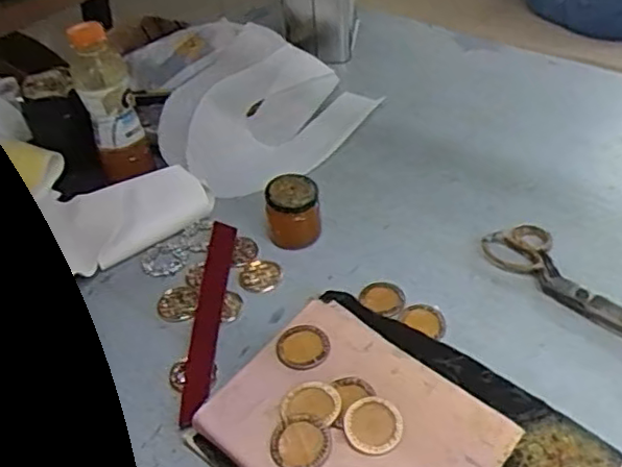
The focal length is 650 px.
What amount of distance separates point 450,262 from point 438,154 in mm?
188

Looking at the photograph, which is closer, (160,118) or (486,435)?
(486,435)

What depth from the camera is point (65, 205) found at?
32.58 inches

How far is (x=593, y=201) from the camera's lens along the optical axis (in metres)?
0.762

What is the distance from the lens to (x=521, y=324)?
638mm

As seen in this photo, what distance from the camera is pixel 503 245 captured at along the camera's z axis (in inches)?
28.08

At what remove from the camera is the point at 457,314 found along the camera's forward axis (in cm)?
65.5

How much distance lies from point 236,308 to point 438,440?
0.266 metres

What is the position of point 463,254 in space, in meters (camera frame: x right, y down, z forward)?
(0.166, 0.023, 0.709)

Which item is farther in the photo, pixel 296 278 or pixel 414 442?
pixel 296 278

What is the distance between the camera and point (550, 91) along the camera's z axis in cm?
92.5

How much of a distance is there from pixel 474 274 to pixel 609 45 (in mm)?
1033

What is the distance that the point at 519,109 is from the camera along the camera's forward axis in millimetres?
901

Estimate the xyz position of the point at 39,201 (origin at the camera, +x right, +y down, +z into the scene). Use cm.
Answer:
(-35.5, -4.2, 85.2)

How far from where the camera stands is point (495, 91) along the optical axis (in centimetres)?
94.7

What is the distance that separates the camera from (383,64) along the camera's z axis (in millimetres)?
1085

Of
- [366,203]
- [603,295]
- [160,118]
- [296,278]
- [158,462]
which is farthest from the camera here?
[160,118]

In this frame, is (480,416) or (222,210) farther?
(222,210)

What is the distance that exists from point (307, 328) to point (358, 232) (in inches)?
7.20

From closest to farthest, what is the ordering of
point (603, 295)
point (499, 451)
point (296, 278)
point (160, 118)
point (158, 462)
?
point (499, 451) → point (158, 462) → point (603, 295) → point (296, 278) → point (160, 118)

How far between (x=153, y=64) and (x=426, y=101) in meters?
0.426

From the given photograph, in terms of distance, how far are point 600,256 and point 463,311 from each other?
168 millimetres

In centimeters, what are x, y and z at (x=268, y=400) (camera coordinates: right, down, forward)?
(-3.6, 14.2, 55.3)
